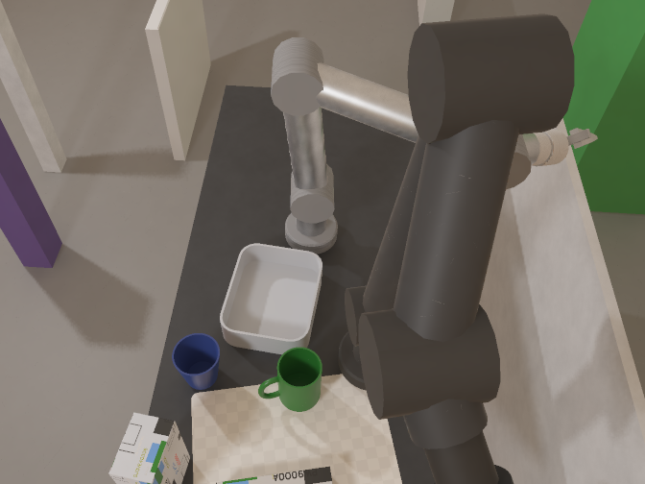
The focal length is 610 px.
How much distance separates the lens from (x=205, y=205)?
4.427 feet

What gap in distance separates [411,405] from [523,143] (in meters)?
0.550

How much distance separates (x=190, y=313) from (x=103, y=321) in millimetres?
1076

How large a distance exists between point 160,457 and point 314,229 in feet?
1.810

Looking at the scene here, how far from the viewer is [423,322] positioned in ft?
1.667

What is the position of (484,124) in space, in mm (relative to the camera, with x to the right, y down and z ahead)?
(124, -90, 468)

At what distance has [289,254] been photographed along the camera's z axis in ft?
4.017

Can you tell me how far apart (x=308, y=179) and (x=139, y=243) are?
1387 millimetres

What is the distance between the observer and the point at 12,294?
217.1 centimetres

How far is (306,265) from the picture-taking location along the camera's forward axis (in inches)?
48.93

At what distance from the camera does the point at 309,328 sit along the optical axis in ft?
3.634

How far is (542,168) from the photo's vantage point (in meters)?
1.434

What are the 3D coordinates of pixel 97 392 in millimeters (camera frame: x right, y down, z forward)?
(-725, 484, 1955)

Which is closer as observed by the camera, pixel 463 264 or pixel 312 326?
pixel 463 264

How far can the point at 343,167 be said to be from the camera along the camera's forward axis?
143.4cm

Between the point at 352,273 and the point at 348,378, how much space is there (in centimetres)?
24.2

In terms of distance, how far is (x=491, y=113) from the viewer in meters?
0.462

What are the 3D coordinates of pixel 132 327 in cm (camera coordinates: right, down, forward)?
(-65.7, 29.8, 210.3)

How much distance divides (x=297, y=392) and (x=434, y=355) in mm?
534
